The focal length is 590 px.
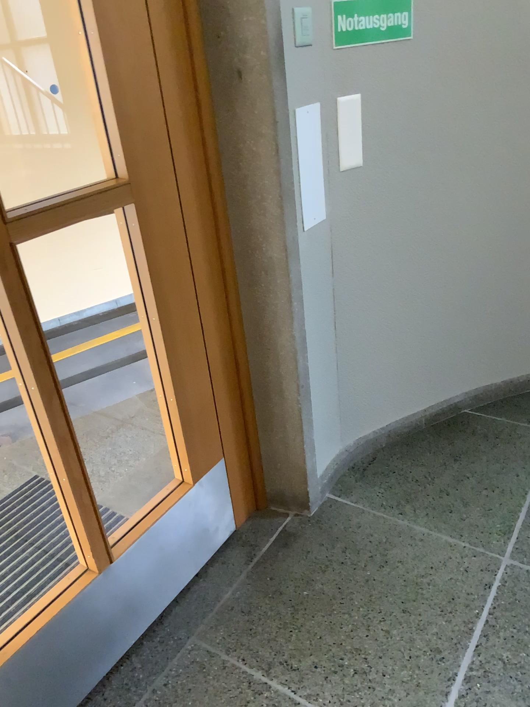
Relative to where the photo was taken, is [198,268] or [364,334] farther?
[364,334]

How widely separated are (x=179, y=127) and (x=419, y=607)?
1.45 metres

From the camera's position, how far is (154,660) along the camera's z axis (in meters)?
1.61

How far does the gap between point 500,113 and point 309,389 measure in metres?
1.16

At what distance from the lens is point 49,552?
79.7 inches

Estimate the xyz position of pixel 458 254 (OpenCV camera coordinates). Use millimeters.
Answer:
(727, -343, 2189)

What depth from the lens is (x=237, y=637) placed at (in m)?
1.64

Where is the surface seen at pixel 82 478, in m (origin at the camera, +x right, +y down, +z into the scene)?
(-0.43, 0.32, 1.41)

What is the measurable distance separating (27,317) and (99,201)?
30cm

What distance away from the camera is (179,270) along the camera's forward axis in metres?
1.53

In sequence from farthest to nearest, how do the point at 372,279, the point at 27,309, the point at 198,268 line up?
the point at 372,279 → the point at 198,268 → the point at 27,309

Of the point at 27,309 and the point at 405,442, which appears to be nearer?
the point at 27,309

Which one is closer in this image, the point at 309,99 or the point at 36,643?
the point at 36,643

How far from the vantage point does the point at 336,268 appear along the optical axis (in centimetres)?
192

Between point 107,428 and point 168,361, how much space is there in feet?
3.96

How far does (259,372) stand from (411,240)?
0.74 meters

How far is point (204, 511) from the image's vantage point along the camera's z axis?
1849 mm

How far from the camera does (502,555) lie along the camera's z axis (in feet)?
5.81

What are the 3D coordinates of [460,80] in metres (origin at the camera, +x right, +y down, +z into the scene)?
(0.64, -0.86, 1.90)

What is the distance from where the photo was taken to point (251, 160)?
4.98 ft

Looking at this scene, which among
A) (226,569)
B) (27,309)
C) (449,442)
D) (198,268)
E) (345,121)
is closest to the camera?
(27,309)

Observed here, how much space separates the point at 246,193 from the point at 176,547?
1047 mm

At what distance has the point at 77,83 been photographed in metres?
1.26
